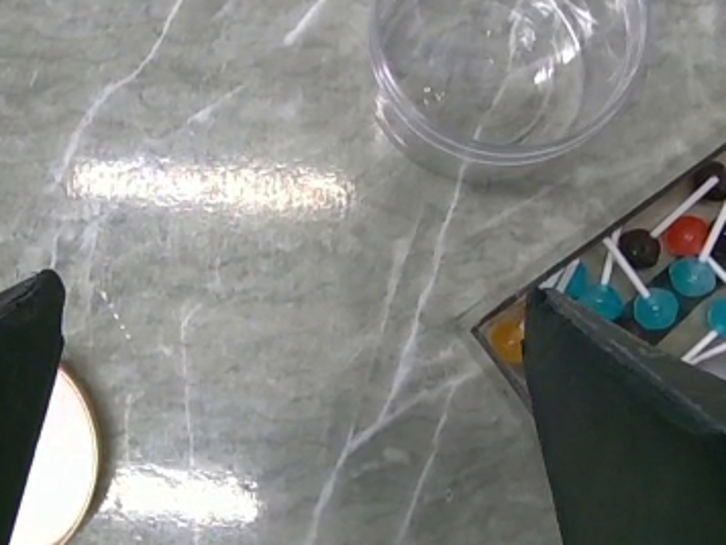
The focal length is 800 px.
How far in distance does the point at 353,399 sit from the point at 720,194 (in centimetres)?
14.7

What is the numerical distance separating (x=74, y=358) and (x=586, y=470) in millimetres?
222

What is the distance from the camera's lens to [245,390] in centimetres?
29.1

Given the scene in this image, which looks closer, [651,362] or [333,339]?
[651,362]

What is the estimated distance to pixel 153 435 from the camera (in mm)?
291

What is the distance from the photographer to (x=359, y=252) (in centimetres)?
29.2

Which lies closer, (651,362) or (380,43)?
(651,362)

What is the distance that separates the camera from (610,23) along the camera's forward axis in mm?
293

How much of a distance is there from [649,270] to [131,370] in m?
0.188

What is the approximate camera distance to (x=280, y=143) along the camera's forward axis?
292 mm

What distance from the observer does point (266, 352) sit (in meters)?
0.292

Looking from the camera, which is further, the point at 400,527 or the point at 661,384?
the point at 400,527

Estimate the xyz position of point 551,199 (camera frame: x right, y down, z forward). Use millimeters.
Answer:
(68, -27, 293)

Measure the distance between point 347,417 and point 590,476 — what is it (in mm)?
183

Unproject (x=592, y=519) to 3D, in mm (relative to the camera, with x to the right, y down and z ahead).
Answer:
(31, 34, 114)

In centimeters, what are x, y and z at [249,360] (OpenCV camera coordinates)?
(-4.1, 3.1, 29.1)

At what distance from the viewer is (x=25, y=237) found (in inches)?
11.44

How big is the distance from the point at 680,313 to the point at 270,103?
6.48 inches

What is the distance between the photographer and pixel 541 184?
29.3 centimetres

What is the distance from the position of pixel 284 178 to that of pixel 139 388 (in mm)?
93

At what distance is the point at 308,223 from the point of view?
0.292 metres
